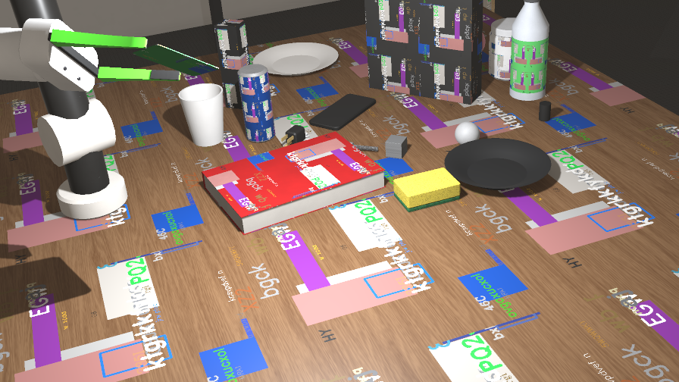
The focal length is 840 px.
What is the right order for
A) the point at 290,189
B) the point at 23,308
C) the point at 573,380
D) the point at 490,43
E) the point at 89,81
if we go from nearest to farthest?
1. the point at 573,380
2. the point at 89,81
3. the point at 23,308
4. the point at 290,189
5. the point at 490,43

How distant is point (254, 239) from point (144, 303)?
0.195m

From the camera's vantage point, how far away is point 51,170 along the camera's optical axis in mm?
1476

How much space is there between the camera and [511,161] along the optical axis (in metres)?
1.385

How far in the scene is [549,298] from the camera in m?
1.077

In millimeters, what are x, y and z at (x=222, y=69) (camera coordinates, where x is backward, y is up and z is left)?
(-1613, 234, 225)

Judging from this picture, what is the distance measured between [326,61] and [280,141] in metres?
0.352

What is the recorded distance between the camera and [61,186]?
135.0cm

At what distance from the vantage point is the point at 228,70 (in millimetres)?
1610

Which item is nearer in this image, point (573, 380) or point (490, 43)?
point (573, 380)

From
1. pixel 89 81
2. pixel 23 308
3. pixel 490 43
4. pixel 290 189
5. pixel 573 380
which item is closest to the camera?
pixel 573 380

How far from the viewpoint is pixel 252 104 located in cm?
147.2

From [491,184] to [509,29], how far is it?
43.8 cm

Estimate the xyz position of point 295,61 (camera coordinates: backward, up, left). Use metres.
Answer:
(-1.836, 0.285, 0.095)

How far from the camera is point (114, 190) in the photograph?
1.329m

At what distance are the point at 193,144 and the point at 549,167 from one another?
0.633m

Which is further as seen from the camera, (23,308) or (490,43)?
(490,43)

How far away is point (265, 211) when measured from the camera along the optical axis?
1.256 meters

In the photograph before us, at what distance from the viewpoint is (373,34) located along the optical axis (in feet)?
5.337

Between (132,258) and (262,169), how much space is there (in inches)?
10.27

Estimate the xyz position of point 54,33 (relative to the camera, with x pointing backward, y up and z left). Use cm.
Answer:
(-93.4, 17.5, 31.8)

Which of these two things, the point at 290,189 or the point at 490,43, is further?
the point at 490,43

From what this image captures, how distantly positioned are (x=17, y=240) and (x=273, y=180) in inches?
15.80
